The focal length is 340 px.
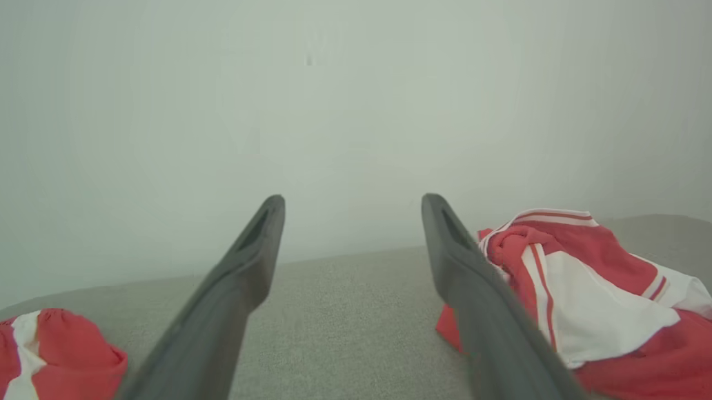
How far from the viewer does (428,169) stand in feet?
1.95

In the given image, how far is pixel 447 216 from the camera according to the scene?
98 mm

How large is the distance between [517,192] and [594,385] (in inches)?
18.29

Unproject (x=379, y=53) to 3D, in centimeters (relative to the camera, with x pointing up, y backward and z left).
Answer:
(22.9, -51.4, -3.7)

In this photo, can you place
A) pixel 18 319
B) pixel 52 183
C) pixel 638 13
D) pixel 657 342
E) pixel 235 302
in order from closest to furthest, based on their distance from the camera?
pixel 235 302 < pixel 657 342 < pixel 18 319 < pixel 52 183 < pixel 638 13

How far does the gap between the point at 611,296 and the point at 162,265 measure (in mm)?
598

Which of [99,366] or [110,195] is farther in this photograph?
[110,195]

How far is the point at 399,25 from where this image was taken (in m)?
0.51

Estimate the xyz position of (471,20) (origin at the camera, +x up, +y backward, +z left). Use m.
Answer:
(0.290, -0.528, -0.186)

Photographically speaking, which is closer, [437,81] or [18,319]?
[18,319]

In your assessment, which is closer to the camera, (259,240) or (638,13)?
(259,240)

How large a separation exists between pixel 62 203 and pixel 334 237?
0.43 metres

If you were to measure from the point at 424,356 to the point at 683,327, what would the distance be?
0.652ft

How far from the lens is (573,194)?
2.234 ft

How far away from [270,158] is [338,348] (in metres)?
0.33

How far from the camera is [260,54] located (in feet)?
1.57

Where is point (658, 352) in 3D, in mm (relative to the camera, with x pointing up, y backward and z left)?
(-112, -235, -221)

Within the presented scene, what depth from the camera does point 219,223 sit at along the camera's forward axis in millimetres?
543

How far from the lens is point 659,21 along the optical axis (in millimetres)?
597

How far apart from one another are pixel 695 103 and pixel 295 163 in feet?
2.75

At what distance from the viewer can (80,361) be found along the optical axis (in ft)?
0.80

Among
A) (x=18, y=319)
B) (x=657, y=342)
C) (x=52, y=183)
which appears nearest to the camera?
(x=657, y=342)

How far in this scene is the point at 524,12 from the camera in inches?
21.33
